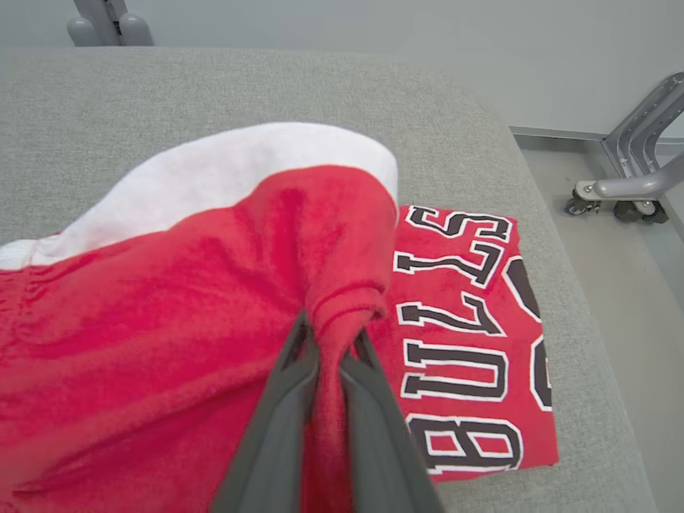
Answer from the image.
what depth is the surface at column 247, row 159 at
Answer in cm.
11.7 cm
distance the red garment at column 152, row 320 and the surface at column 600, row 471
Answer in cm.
23.3 cm
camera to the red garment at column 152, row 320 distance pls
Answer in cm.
10.3 cm
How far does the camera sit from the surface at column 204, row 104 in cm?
25.8 cm
